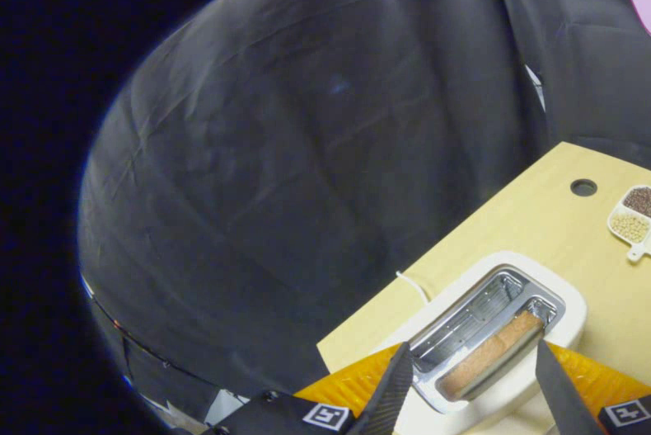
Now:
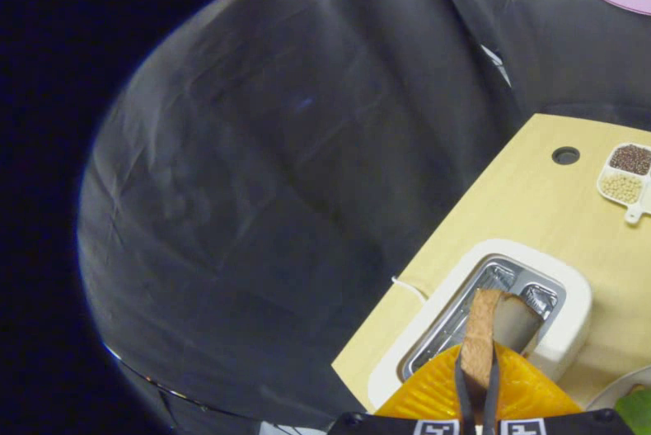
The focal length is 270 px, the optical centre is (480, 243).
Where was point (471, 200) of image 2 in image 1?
[487, 213]
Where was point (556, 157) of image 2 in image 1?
[574, 187]
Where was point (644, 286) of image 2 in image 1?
[632, 319]
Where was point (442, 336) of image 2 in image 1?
[443, 332]
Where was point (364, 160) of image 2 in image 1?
[393, 156]
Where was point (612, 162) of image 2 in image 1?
[626, 201]
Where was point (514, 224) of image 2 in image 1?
[523, 242]
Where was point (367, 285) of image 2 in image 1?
[368, 275]
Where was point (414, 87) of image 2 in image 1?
[457, 94]
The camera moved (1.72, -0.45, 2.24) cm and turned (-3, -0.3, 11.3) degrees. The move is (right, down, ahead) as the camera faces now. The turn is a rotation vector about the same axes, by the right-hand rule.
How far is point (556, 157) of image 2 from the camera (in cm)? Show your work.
Same point in image 1: (574, 187)
Lens distortion: too large to triangulate
Depth ≈ 50.7 cm
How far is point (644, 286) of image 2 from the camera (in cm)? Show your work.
Same point in image 1: (632, 319)
Lens distortion: too large to triangulate
Depth ≈ 31.1 cm
